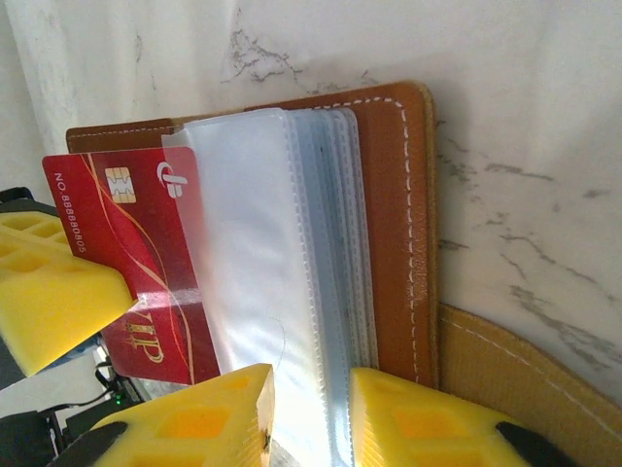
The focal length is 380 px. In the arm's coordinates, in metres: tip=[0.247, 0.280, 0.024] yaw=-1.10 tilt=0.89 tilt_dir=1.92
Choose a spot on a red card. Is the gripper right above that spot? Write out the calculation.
Red card: at (127, 244)
Where the gripper would land: (313, 384)
Gap right in the image ≈ -0.069 m
Gap up in the image ≈ 0.022 m
Image right, in the arm's axes = (cos(yaw), sin(yaw)) = (cos(-1.10), sin(-1.10)) = (0.454, -0.891)
Image up, in the arm's axes = (-sin(yaw), cos(yaw)) = (0.891, 0.454)
Move = gap right × image right + gap up × image up = -0.069 × (0.454, -0.891) + 0.022 × (0.891, 0.454) = (-0.012, 0.071) m
Target = tip + move = (0.247, 0.280) + (-0.012, 0.071) = (0.235, 0.351) m
Length of the move = √((-0.012)² + 0.071²) = 0.072 m
Lined up (within 0.02 m)? 0.072 ≥ 0.02, so no
